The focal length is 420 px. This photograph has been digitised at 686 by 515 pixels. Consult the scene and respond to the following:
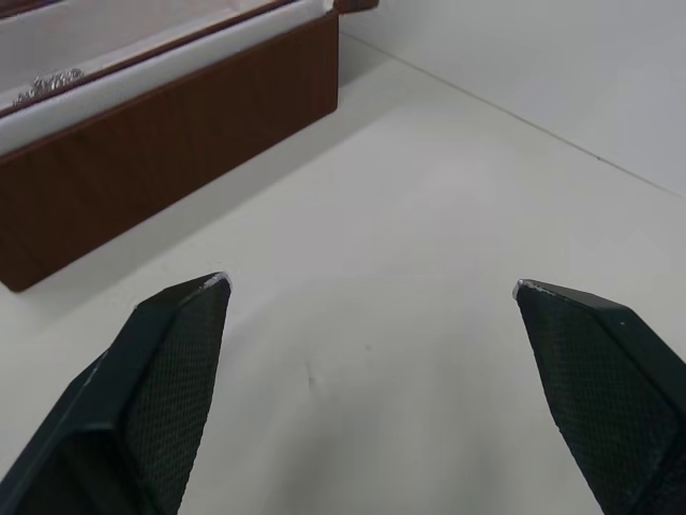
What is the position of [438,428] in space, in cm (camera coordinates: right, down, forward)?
(2.9, 5.2, 12.5)

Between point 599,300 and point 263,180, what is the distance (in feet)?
0.50

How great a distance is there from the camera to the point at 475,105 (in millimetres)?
234

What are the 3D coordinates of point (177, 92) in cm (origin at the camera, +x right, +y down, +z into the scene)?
(-6.2, -6.1, 15.5)

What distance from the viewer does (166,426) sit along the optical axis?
6.5 cm

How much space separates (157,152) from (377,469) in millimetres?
138

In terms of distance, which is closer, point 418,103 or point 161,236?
point 161,236

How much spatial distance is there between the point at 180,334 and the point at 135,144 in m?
0.11

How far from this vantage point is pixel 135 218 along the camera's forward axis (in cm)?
17.5

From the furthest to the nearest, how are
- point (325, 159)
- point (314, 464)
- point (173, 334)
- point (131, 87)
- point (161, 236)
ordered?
point (325, 159) > point (161, 236) > point (131, 87) > point (314, 464) > point (173, 334)

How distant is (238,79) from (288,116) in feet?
0.12

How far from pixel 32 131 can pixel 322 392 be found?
0.12 meters

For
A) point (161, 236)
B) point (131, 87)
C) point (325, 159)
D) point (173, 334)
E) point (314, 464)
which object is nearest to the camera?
point (173, 334)

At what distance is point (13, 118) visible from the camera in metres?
0.13

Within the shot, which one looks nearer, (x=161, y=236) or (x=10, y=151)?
(x=10, y=151)

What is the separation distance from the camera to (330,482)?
12.0cm

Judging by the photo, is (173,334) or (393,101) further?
(393,101)

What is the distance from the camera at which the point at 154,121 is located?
155 millimetres

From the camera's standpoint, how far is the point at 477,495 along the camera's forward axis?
109 millimetres

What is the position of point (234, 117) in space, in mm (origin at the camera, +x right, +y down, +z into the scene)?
(-47, -60, 181)

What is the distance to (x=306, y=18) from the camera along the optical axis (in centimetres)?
17.8

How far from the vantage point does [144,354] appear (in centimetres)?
6.3
